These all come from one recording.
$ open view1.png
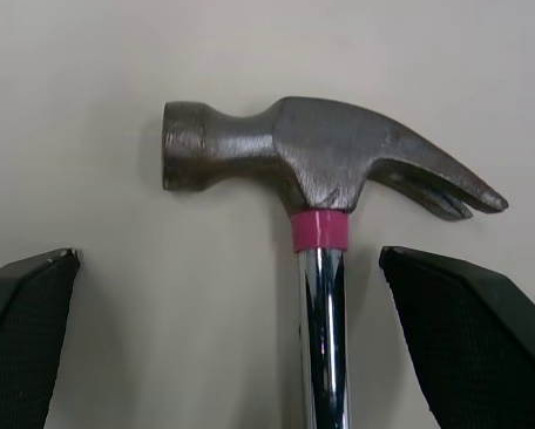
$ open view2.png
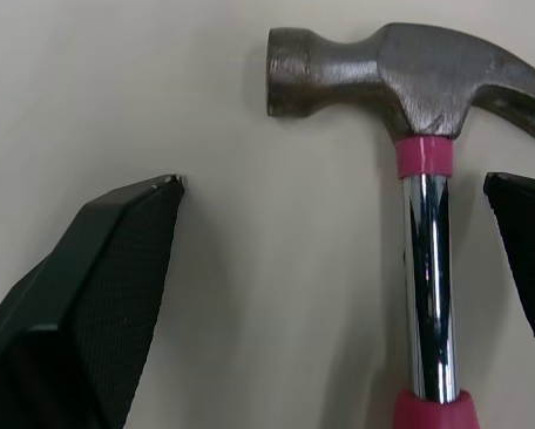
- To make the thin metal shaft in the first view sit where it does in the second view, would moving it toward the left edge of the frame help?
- No
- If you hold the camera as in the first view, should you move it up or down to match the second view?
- Down
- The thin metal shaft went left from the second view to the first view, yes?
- Yes
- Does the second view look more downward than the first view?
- Yes
